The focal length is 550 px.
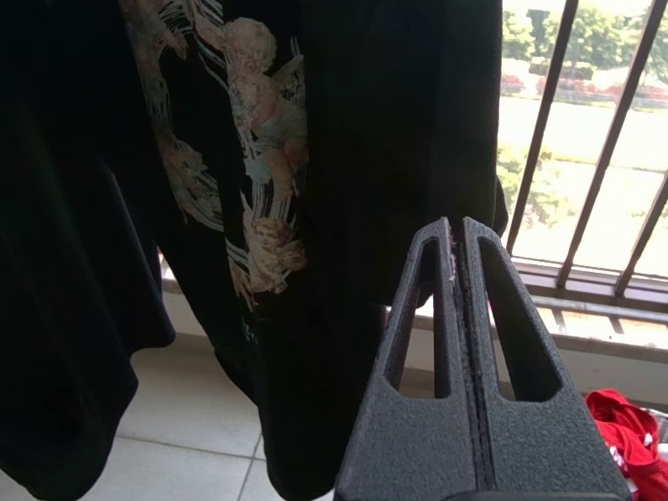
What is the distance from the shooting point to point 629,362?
1.105 m

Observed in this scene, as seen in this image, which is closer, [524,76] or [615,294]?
[524,76]

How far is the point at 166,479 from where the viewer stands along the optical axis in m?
1.211

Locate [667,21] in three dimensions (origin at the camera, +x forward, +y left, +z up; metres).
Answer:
(0.774, -0.508, 0.351)

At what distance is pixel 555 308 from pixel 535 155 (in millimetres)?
377

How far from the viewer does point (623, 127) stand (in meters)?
0.903

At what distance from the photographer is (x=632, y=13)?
0.777m

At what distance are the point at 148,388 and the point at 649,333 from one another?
1166mm

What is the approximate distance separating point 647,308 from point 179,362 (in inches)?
44.00

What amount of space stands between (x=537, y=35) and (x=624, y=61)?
0.490ft

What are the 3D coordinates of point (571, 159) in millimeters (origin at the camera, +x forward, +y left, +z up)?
(972, -443, 172)

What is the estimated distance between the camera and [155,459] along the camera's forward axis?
4.076ft

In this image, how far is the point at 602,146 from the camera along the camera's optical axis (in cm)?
91.4

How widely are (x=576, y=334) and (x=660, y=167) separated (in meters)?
0.380

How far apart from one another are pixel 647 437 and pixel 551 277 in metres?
0.404

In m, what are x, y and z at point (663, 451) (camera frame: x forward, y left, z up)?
(0.824, -0.540, -0.332)

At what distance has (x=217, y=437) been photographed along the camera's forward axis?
127.3 cm

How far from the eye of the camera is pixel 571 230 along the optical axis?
3.545ft

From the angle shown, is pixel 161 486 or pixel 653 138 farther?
pixel 161 486

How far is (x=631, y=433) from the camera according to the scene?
0.795 metres
